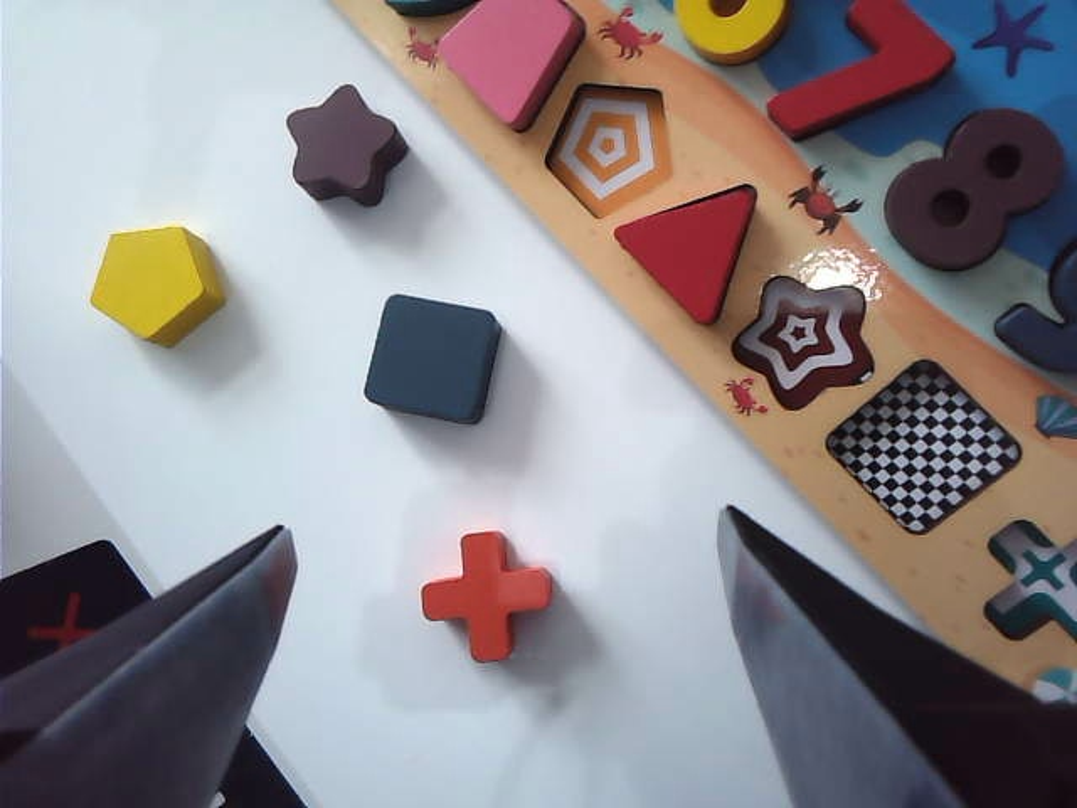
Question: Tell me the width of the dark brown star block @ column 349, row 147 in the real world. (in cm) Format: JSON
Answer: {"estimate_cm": 3.4}

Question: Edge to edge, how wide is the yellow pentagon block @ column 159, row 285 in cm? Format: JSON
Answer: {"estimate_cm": 3.5}

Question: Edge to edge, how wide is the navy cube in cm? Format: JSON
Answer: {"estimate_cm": 3.3}

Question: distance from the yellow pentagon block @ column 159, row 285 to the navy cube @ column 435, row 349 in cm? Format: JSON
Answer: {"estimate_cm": 8.6}

